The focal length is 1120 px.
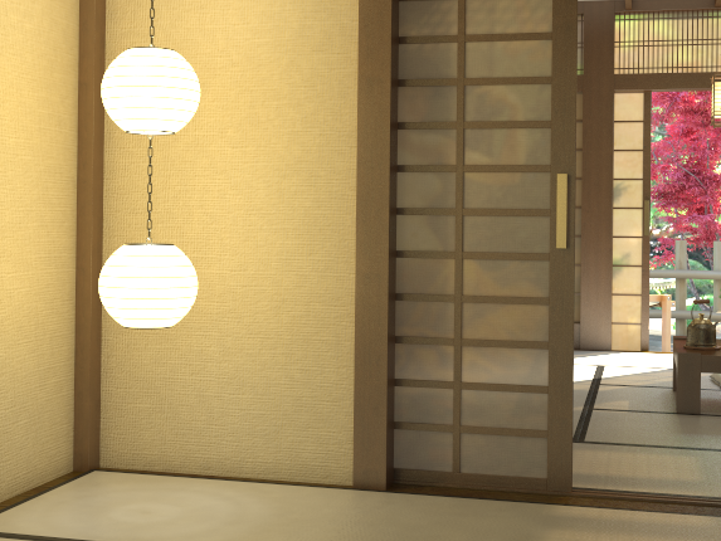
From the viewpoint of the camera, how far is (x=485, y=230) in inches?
182

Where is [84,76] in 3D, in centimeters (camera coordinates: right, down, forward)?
(-119, -84, 478)

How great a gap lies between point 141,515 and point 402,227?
1.56 meters

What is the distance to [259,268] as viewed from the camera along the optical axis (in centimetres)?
472

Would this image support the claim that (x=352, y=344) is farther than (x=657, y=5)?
No

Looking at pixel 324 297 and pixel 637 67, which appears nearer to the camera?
pixel 324 297

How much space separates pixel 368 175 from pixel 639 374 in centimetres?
423

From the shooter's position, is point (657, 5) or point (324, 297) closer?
point (324, 297)

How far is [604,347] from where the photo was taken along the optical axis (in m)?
9.54

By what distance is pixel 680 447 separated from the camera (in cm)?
549

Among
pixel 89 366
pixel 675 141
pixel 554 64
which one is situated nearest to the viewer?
pixel 554 64

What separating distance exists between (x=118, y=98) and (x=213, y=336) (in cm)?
125

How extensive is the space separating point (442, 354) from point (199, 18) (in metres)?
1.77

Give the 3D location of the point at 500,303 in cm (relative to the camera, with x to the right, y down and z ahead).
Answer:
(58, 14, 461)

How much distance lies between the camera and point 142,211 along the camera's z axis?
15.9 feet

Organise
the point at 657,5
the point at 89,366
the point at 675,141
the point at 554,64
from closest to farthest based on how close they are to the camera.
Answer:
1. the point at 554,64
2. the point at 89,366
3. the point at 657,5
4. the point at 675,141

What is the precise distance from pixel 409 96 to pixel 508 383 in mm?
1262

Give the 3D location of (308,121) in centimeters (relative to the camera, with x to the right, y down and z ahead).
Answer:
(-22, -62, 464)

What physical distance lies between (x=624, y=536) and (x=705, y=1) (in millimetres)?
6474

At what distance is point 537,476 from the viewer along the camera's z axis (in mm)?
4603

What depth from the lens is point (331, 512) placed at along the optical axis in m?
4.20

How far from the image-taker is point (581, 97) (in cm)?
959

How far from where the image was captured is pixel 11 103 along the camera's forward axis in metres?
4.29
